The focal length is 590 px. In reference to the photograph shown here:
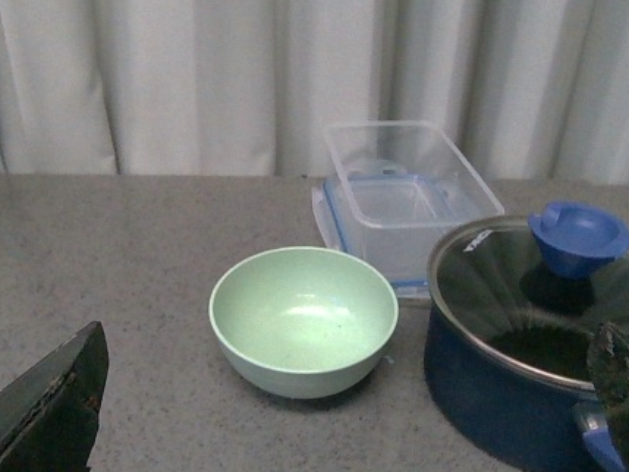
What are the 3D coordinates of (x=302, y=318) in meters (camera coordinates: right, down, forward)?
(-0.010, 0.067, 0.478)

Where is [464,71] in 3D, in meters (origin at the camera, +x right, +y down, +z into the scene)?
(0.168, -0.186, 0.656)

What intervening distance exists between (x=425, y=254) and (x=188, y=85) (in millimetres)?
330

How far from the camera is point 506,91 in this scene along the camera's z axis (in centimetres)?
67.9

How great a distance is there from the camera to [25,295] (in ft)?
1.681

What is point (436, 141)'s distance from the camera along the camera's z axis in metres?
0.675

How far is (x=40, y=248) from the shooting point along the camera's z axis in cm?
57.3

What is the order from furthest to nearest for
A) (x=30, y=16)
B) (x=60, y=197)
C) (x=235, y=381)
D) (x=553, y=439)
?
(x=60, y=197) → (x=30, y=16) → (x=235, y=381) → (x=553, y=439)

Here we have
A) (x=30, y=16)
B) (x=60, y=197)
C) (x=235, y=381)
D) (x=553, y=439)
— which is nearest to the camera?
(x=553, y=439)

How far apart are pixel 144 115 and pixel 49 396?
620 millimetres

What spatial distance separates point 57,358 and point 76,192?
63.0 centimetres

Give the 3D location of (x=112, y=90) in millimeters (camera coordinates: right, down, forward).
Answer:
(-231, -167, 649)

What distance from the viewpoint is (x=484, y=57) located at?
2.220 ft

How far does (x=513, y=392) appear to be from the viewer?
0.350 m

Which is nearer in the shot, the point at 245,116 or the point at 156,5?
the point at 156,5

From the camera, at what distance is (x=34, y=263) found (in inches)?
21.72

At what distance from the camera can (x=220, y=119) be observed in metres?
0.662

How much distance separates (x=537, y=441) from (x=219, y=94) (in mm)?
467

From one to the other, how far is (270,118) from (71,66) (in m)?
0.227

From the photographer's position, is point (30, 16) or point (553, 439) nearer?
point (553, 439)

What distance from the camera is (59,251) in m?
0.569

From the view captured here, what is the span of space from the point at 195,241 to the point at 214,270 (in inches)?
2.17

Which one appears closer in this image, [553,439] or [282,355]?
[553,439]
